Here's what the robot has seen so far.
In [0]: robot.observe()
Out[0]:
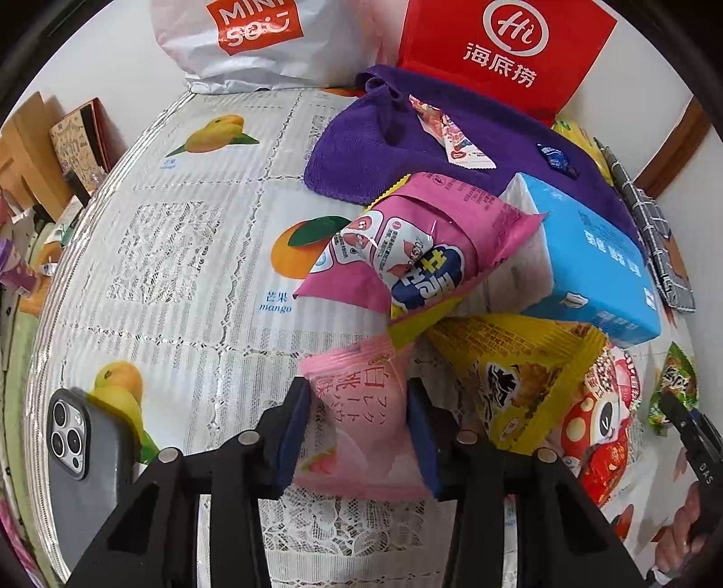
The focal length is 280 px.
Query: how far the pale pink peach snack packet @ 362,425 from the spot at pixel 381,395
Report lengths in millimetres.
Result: The vector from the pale pink peach snack packet @ 362,425 to the spot at pixel 381,395 has a length of 14 mm.
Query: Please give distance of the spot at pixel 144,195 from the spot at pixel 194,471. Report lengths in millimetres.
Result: Straight-line distance, the spot at pixel 144,195 to the spot at pixel 194,471: 203 mm.
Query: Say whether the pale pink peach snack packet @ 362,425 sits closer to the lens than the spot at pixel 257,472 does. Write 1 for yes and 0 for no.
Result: 0
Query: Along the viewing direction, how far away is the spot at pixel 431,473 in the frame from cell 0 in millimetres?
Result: The spot at pixel 431,473 in the frame from cell 0 has a depth from the camera of 70 mm.
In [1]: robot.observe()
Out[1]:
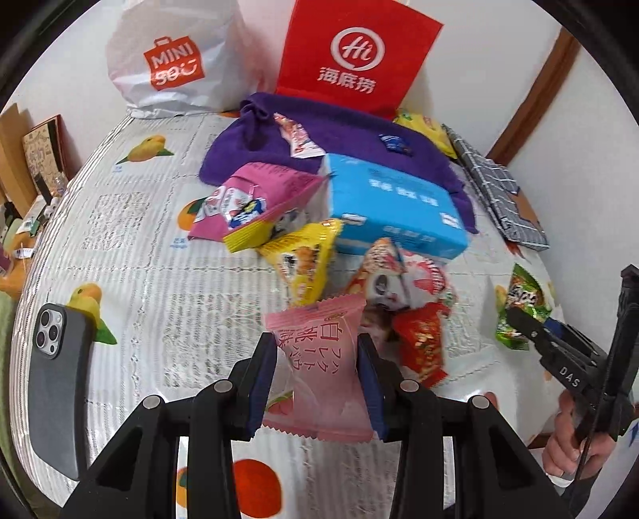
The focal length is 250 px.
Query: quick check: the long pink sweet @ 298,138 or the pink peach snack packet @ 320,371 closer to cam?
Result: For the long pink sweet @ 298,138 versus the pink peach snack packet @ 320,371, closer to the camera is the pink peach snack packet.
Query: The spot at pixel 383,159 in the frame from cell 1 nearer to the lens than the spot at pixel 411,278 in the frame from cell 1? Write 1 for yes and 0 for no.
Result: 0
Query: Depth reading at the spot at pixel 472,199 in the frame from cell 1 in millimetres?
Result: The spot at pixel 472,199 in the frame from cell 1 sits 382 mm from the camera.
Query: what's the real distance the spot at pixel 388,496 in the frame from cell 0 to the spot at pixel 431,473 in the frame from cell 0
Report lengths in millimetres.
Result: Taking depth into account, the spot at pixel 388,496 in the frame from cell 0 and the spot at pixel 431,473 in the frame from cell 0 are 44 mm apart.
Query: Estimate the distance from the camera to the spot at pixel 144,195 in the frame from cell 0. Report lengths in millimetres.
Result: The camera is separated from the spot at pixel 144,195 in the frame from cell 0 by 154 mm.
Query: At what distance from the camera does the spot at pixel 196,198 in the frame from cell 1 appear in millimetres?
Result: The spot at pixel 196,198 in the frame from cell 1 sits 221 mm from the camera.
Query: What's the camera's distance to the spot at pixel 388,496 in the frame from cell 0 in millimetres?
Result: The spot at pixel 388,496 in the frame from cell 0 has a depth from the camera of 100 mm.
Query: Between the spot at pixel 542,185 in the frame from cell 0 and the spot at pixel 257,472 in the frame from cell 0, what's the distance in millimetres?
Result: The distance of the spot at pixel 542,185 in the frame from cell 0 from the spot at pixel 257,472 in the frame from cell 0 is about 195 mm.
